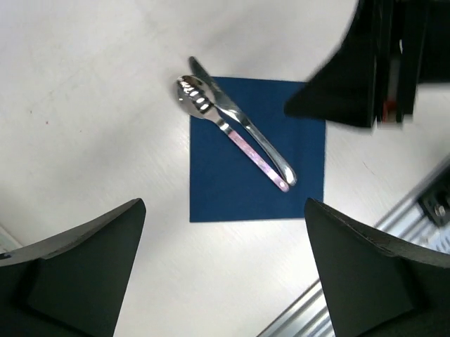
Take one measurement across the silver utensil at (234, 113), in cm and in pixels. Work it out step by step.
Real size ≈ 22.1 cm
Edges: (189, 63), (295, 182)
Apparent size = √((295 - 189)² + (182 - 63)²) = 159 px
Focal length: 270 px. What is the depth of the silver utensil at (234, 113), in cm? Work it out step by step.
Depth = focal length × real size / apparent size = 270 × 22.1 / 159 = 37.5 cm
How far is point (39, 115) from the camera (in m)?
0.332
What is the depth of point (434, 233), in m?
0.449
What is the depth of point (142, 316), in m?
0.391
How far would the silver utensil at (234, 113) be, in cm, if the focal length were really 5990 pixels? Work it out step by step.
Depth = focal length × real size / apparent size = 5990 × 22.1 / 159 = 832.6 cm
